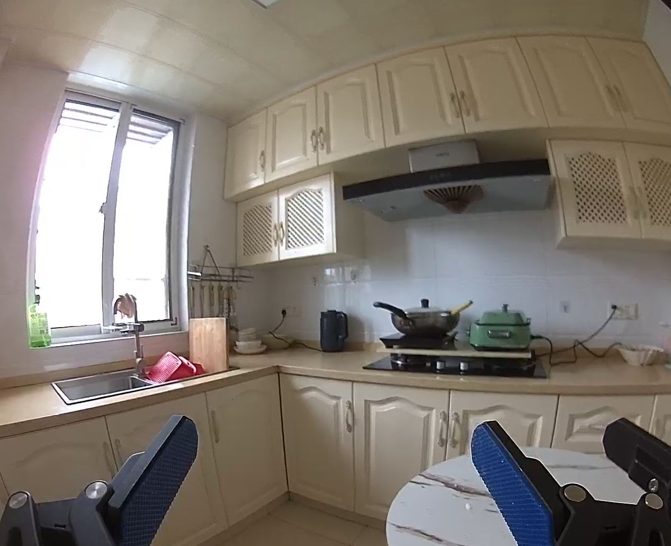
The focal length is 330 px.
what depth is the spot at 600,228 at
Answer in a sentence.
The spot at 600,228 sits 1.15 m from the camera.
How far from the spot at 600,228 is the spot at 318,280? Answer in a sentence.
The Euclidean distance from the spot at 318,280 to the spot at 600,228 measures 1.72 m.
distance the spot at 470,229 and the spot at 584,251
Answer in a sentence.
The distance of the spot at 470,229 from the spot at 584,251 is about 0.68 m.
